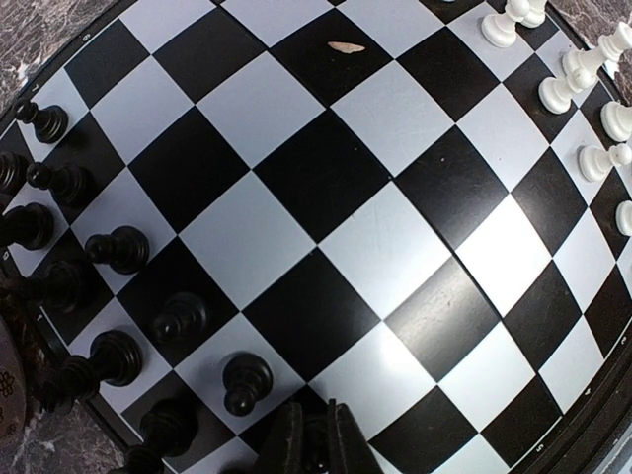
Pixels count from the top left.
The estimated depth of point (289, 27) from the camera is 4.2 inches.
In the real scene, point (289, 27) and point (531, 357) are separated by 6.0 inches, point to point.
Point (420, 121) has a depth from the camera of 4.2 inches.
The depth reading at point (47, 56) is 4.8 inches.
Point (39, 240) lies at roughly 3.8 inches from the camera.
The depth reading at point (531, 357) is 4.1 inches.
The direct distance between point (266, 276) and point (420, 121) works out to 2.8 inches.
